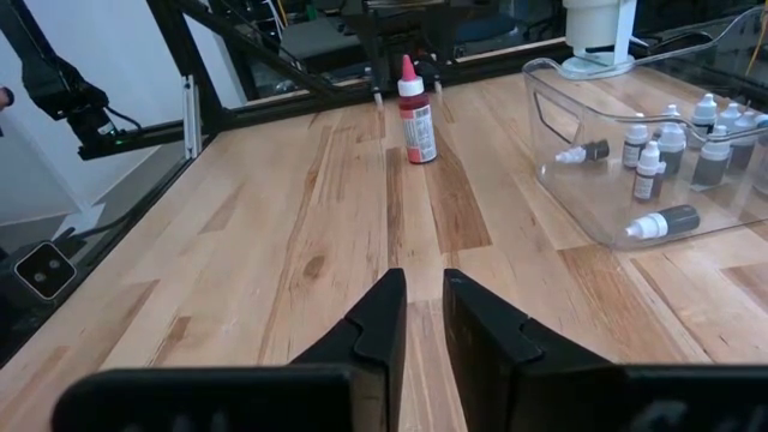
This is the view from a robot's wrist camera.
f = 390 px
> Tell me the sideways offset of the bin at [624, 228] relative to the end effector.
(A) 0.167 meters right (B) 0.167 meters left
(A)
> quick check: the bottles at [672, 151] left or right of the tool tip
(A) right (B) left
(A)
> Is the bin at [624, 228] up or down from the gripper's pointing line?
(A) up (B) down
(B)
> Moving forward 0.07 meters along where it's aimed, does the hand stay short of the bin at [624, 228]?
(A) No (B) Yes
(B)
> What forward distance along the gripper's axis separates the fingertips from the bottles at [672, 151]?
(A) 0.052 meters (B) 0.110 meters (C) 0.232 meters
(C)
